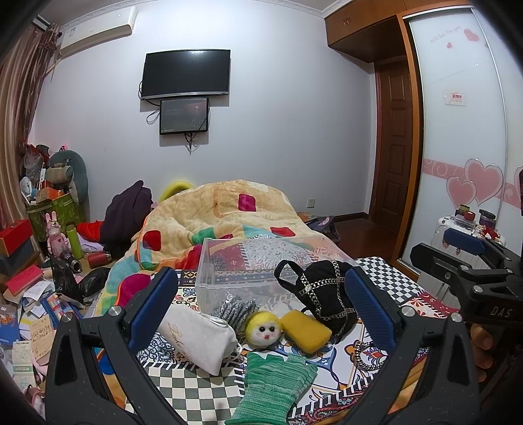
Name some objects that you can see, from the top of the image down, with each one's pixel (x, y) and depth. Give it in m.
black television: [175, 73]; 1.201 m
yellow patterned blanket: [172, 235]; 0.723 m
clear plastic box: [259, 261]; 0.427 m
black bag: [320, 287]; 0.222 m
yellow white plush toy: [262, 329]; 0.212 m
yellow sponge: [309, 334]; 0.202 m
white fabric pouch: [205, 340]; 0.168 m

